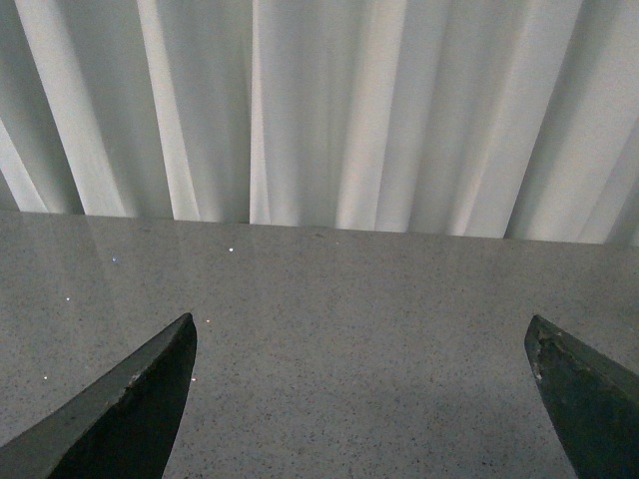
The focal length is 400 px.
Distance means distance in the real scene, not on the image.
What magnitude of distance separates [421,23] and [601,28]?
0.750ft

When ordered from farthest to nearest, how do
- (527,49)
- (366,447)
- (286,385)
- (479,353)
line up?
1. (527,49)
2. (479,353)
3. (286,385)
4. (366,447)

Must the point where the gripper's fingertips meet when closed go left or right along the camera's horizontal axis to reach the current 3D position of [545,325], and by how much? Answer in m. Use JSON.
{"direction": "right", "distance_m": 0.043}

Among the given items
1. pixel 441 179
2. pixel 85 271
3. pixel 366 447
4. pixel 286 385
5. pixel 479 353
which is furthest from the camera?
pixel 441 179

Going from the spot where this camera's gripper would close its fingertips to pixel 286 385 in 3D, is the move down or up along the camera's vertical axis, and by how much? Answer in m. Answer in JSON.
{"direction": "down", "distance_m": 0.121}

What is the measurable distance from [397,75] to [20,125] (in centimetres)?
56.9

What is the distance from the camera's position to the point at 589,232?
26.02 inches

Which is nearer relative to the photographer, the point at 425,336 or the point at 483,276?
the point at 425,336

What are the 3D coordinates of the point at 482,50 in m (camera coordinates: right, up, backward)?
(0.221, 0.263, -0.533)

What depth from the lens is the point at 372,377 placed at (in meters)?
0.414

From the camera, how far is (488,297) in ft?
1.752

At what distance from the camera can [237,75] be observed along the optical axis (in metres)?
0.580

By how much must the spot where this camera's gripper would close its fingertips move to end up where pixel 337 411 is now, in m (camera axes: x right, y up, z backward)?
(0.009, -0.138, -0.278)

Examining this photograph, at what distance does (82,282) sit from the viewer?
0.535 m

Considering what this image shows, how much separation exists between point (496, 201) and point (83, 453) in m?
0.664

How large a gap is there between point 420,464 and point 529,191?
48.3cm

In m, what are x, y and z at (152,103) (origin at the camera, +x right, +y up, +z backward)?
(-0.248, 0.211, -0.589)

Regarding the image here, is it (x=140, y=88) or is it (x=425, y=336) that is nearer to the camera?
(x=425, y=336)

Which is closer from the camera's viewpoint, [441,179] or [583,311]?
[583,311]

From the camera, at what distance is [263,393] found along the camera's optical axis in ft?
1.293

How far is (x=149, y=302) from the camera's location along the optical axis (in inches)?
19.80

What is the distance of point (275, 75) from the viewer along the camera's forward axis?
535 mm

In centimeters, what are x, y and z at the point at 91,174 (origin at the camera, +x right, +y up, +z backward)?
(-37.1, 11.6, -64.4)

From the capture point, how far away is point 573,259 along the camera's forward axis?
0.620 metres

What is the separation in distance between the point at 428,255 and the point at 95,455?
1.940 ft

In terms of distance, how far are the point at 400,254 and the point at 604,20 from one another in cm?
39.6

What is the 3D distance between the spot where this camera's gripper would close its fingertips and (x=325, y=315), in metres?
0.398
